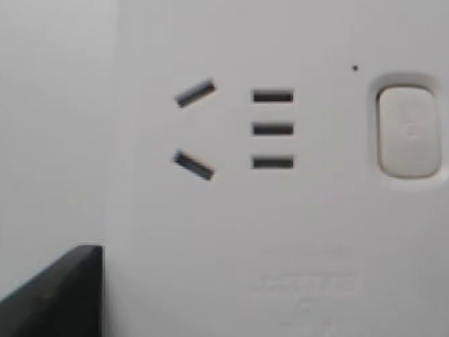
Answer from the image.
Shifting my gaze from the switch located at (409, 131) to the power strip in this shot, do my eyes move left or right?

left

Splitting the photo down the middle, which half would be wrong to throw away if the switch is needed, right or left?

right

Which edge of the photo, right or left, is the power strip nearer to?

right

